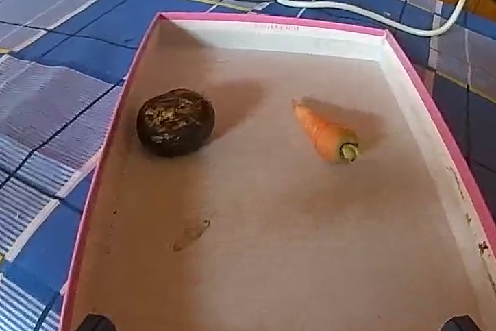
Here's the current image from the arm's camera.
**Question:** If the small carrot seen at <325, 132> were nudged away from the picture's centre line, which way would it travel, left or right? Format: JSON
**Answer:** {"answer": "right"}

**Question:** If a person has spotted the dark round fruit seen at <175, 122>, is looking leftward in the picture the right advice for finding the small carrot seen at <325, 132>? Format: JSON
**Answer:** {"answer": "no"}

